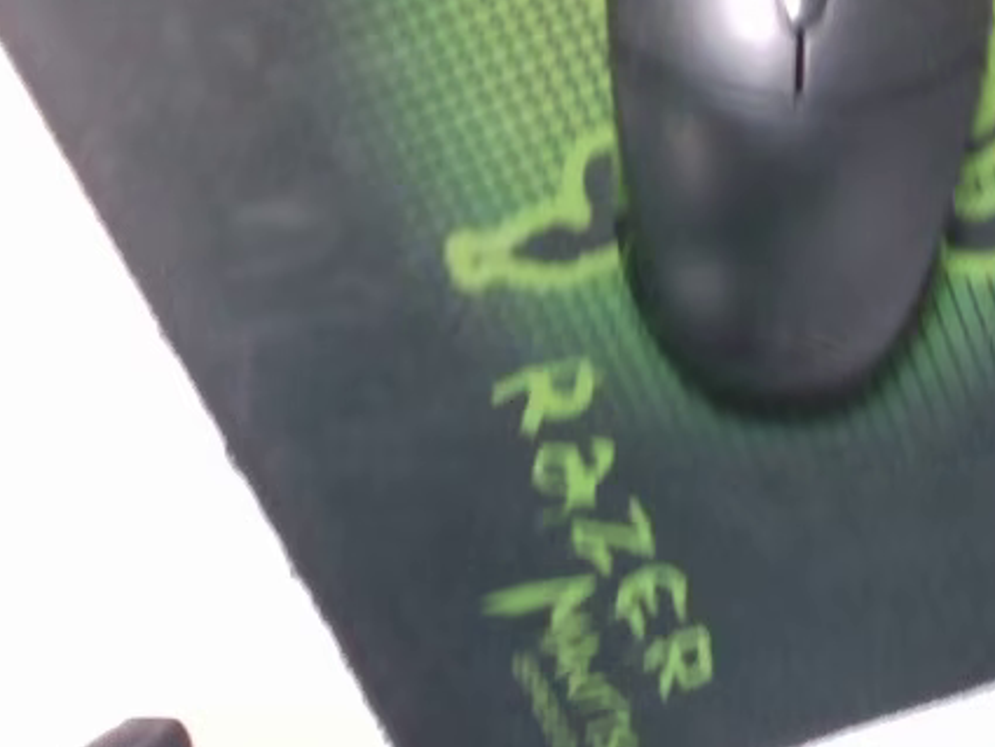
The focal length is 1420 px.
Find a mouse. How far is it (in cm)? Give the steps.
Location: (799, 26)
Endpoints: (619, 145), (965, 145)
Size in pixels = 965 - 619 = 346 px
Actual size ≈ 5.3 cm
Depth = focal length * actual size / size in pixels = 1420 * 5.3 / 346 = 21.8 cm
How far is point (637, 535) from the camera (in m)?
0.27
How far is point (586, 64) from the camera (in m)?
0.24
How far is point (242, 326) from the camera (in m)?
0.26
